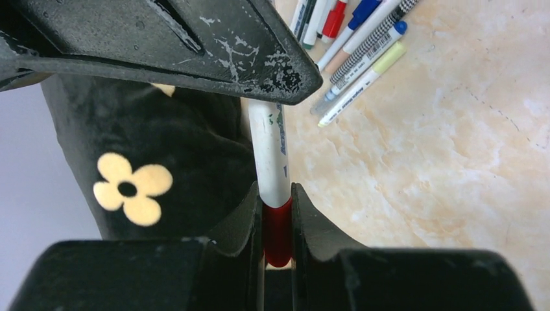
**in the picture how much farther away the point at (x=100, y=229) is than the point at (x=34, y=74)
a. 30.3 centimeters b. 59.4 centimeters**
a

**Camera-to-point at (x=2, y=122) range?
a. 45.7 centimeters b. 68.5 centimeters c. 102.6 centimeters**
a

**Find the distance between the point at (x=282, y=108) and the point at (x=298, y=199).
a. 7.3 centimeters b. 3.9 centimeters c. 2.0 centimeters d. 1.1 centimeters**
b

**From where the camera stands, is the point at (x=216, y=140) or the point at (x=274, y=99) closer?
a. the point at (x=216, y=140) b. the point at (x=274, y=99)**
b

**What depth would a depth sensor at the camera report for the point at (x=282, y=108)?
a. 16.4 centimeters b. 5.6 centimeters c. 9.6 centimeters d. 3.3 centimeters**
c

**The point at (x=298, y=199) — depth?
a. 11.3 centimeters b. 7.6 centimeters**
a

